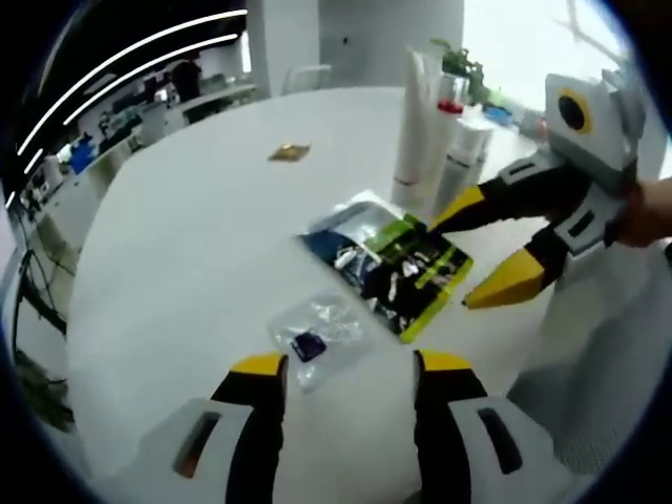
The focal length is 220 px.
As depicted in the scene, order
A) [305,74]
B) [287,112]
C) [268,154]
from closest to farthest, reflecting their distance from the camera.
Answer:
[268,154], [287,112], [305,74]

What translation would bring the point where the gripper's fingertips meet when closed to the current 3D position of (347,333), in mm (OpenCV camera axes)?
(7, 13, 42)

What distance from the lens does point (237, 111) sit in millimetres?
716

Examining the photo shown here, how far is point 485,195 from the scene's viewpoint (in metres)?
0.130

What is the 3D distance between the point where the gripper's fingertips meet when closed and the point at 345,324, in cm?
4.8

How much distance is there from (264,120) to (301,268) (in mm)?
583

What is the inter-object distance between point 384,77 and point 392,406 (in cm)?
320.9

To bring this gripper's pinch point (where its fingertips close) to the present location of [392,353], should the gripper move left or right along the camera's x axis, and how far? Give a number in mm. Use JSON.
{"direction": "right", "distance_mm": 41}

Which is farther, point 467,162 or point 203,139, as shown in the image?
point 203,139

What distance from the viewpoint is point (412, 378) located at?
0.141 m

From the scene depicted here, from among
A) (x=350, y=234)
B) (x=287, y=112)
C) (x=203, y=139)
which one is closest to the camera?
(x=350, y=234)

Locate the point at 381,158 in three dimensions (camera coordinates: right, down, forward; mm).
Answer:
(70, -162, 361)

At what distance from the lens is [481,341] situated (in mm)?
154

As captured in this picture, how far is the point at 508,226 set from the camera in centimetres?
25.2

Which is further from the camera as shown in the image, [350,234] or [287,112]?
[287,112]

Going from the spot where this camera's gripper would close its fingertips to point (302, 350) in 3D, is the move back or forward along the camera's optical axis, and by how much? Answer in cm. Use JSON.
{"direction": "forward", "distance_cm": 3.2}

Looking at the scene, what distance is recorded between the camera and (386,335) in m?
0.164

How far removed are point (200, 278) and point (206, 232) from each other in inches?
2.81

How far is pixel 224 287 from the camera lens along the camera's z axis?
19.2cm

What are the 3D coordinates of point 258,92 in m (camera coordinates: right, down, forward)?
(-1.072, -2.057, 2.225)

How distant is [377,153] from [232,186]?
254mm

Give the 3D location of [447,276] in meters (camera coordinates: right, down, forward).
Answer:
(0.102, 0.024, 0.197)

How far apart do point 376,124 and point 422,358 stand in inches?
21.85

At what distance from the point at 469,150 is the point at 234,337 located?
0.894ft

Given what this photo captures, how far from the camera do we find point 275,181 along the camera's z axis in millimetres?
312

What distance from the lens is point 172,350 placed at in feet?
0.475

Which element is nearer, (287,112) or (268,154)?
(268,154)
